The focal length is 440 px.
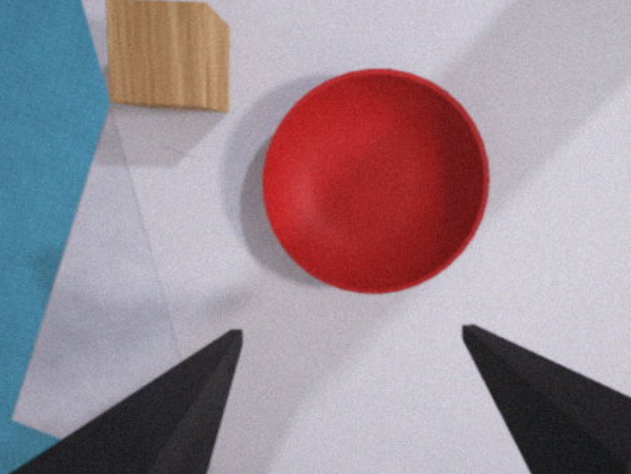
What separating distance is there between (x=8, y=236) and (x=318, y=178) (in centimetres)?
104.1

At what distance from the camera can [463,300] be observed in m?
0.277

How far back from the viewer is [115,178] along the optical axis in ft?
0.890

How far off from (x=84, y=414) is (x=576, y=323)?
336 mm

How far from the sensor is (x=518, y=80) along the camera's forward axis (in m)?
0.246

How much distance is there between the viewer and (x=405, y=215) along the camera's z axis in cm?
26.3

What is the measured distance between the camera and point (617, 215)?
0.854 feet

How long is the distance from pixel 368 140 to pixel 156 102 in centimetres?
11.7

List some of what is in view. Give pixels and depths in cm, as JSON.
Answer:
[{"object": "cube", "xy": [167, 54], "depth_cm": 20.7}, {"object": "bowl", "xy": [376, 181], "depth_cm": 25.9}]

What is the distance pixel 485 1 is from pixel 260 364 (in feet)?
0.847

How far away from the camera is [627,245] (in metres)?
0.264

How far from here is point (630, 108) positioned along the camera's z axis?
24.6cm

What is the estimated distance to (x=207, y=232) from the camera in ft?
0.903

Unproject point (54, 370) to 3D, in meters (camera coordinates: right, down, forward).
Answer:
(-0.179, 0.091, 0.304)

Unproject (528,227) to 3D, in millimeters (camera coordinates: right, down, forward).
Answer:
(130, -6, 265)
